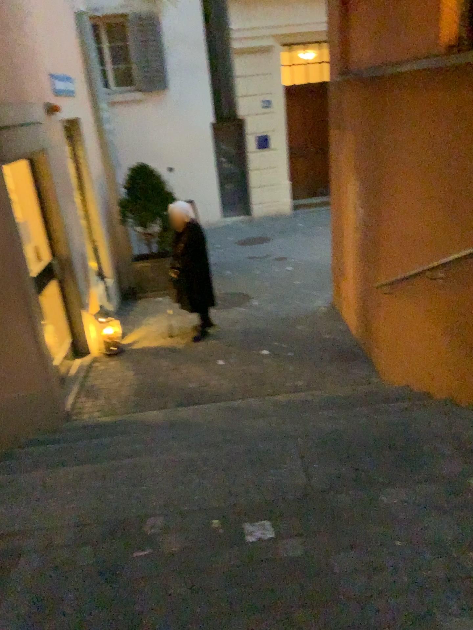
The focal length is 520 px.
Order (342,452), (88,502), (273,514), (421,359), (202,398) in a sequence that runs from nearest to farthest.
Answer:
(273,514) < (88,502) < (342,452) < (421,359) < (202,398)

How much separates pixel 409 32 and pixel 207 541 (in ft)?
10.8

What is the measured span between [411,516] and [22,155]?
364cm

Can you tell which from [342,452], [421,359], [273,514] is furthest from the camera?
[421,359]

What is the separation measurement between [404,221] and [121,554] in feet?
8.90

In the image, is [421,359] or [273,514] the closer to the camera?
[273,514]

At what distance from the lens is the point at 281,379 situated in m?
4.70

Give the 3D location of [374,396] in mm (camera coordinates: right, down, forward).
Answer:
(950, 602, 3562)

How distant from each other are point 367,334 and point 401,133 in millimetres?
1907

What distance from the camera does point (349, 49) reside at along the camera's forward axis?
474 centimetres

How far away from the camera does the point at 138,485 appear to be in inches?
85.5

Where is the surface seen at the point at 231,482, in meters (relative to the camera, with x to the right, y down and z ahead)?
(-0.02, 0.71, 2.13)

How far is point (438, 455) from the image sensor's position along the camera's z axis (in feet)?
7.13

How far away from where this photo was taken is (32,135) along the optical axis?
164 inches

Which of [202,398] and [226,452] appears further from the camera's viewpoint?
[202,398]

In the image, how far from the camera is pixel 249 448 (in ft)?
7.77

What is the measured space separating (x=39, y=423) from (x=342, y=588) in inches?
110

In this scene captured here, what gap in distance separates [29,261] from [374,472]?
10.7 feet

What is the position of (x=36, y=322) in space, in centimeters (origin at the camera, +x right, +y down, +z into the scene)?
(-151, 11, 398)

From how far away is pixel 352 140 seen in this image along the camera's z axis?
4.66 meters

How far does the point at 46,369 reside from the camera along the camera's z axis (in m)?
3.97

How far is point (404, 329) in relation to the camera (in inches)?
148

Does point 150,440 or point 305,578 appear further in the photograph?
point 150,440
